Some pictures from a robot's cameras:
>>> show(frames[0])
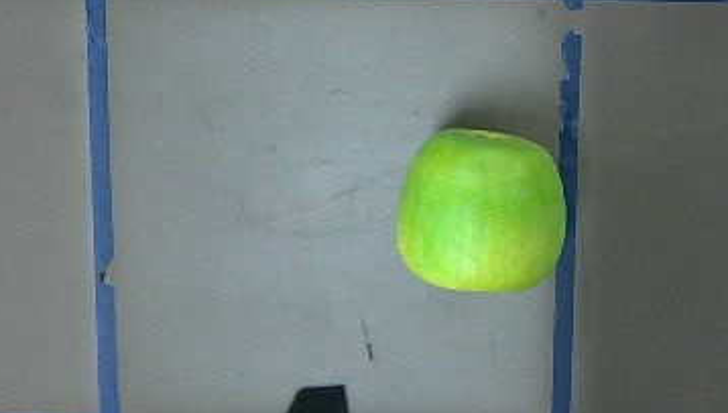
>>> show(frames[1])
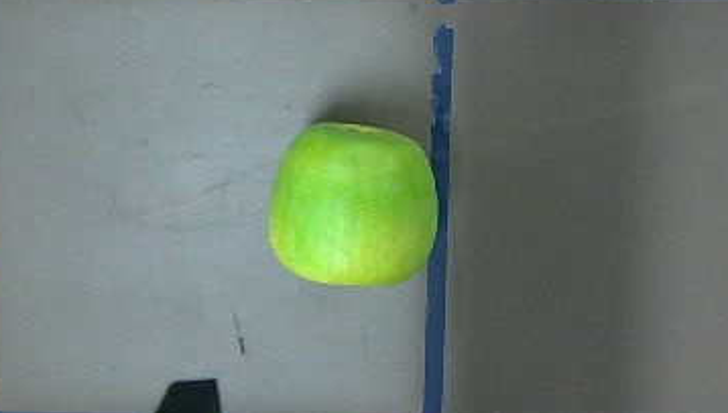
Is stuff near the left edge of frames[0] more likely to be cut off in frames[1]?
yes
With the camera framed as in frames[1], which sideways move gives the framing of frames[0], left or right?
left
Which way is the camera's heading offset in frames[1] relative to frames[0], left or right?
right
